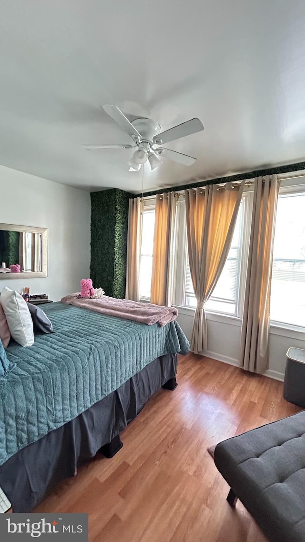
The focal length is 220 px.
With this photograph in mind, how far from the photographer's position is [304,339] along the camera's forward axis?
259 centimetres

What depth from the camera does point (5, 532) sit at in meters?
0.96

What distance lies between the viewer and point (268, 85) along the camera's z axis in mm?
1412

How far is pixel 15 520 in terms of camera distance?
1.00 meters

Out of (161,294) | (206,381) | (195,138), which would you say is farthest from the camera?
(161,294)

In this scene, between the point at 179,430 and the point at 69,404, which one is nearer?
the point at 69,404

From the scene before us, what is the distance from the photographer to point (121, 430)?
67.5 inches

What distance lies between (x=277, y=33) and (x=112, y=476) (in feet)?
9.05

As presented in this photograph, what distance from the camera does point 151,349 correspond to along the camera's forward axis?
2.07m

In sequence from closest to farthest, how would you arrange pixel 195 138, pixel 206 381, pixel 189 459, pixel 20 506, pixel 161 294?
pixel 20 506, pixel 189 459, pixel 195 138, pixel 206 381, pixel 161 294

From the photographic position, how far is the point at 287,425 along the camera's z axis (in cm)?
136

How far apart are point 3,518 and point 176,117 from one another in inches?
104

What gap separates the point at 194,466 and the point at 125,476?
0.49 metres

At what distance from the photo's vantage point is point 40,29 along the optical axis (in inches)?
44.2

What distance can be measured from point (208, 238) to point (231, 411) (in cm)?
212

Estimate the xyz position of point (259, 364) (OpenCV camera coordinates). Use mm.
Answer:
(1367, 1196, 2785)

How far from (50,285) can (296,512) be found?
3.75 m

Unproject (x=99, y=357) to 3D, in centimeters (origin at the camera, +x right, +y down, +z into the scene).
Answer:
(-38, 62, 156)

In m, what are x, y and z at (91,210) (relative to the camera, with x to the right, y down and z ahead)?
(-1.21, -1.20, 4.29)

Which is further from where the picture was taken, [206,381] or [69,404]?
[206,381]

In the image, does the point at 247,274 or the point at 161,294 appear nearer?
the point at 247,274

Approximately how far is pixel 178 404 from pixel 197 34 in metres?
2.79

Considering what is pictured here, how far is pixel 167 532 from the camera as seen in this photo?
1177 millimetres
